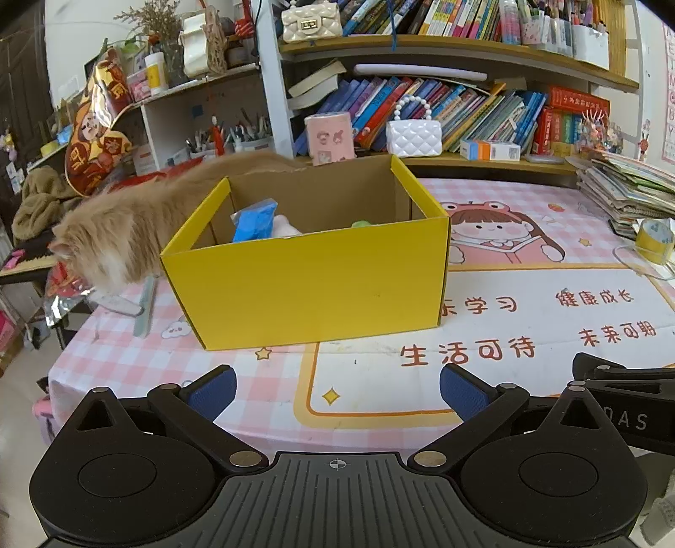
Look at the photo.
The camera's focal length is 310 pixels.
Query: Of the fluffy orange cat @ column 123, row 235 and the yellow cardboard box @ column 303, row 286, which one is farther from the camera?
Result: The fluffy orange cat sits farther back.
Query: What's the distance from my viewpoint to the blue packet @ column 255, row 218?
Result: The blue packet @ column 255, row 218 sits about 29.4 cm away.
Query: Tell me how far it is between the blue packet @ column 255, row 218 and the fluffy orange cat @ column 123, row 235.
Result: 27.7 cm
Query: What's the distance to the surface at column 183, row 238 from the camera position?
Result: Depth: 27.1 cm.
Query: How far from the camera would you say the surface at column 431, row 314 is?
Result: The camera is 28.9 cm from the surface at column 431, row 314.
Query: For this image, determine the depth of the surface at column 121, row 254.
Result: Its depth is about 40.6 cm.
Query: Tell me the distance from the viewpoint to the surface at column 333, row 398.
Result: Roughly 25.1 cm.
